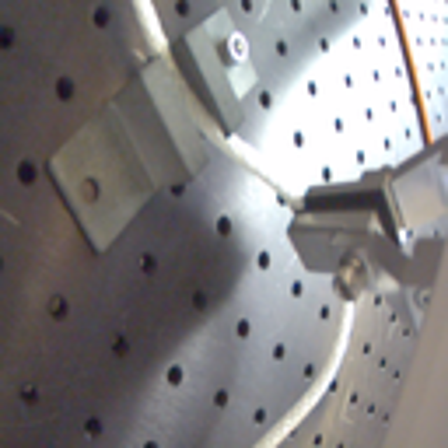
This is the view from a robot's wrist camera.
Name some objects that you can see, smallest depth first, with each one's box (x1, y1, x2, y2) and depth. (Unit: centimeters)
1. metal bracket: [172, 7, 259, 133]; 11.4 cm
2. metal bracket: [49, 60, 206, 252]; 11.7 cm
3. white cable: [133, 0, 298, 203]; 12.8 cm
4. metal bolt: [224, 32, 248, 66]; 14.8 cm

